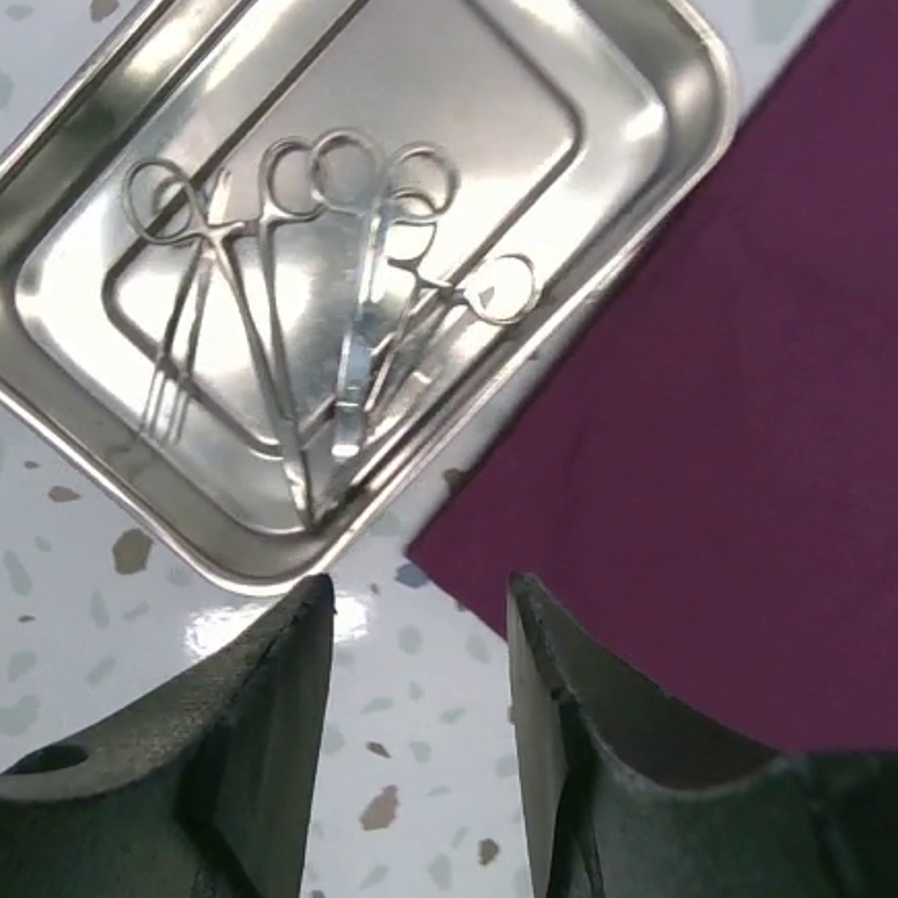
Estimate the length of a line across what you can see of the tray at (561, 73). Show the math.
Physical size ≈ 15.7 cm
Edge pixels: (134, 13), (520, 363)
Apparent size = √((520 - 134)² + (363 - 13)²) = 521 px
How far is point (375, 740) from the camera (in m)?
0.32
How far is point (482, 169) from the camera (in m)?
0.29
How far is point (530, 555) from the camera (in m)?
0.31
